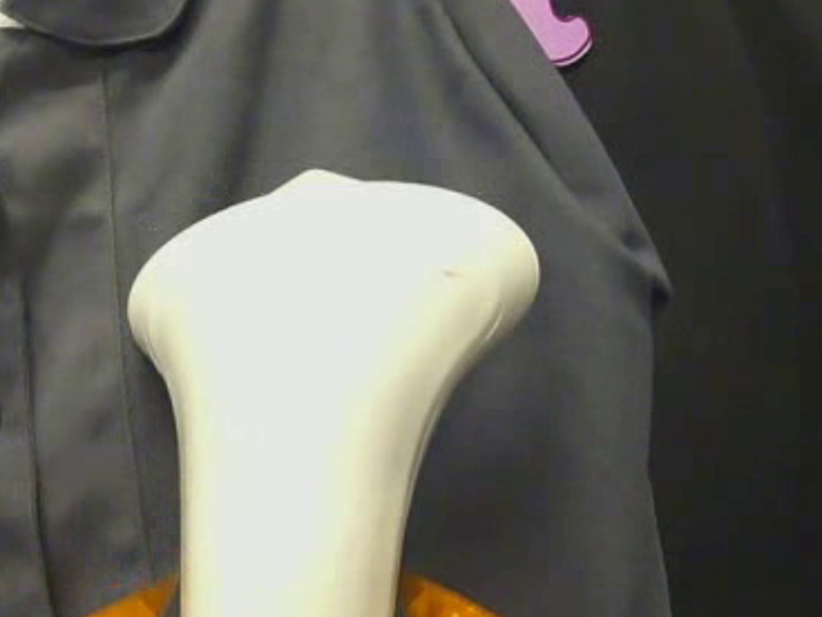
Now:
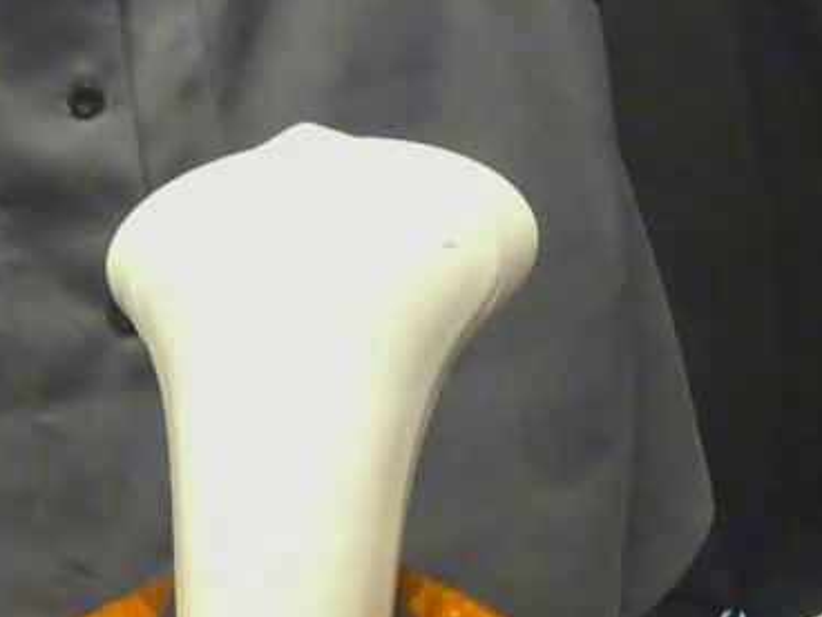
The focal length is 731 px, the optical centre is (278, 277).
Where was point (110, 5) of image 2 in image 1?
[11, 285]
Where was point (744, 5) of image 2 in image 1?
[796, 165]
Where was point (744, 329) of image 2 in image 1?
[767, 514]
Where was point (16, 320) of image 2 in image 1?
out of view
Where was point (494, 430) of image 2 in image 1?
out of view
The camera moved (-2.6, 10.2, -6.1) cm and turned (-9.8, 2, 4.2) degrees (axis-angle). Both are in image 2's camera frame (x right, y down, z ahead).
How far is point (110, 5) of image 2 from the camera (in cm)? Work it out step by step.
In image 1: (11, 285)
Lens distortion: too large to triangulate
Depth by eye ≈ 28.5 cm
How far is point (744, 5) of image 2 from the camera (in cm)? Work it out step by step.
In image 1: (796, 165)
Lens distortion: too large to triangulate
Depth by eye ≈ 92.3 cm
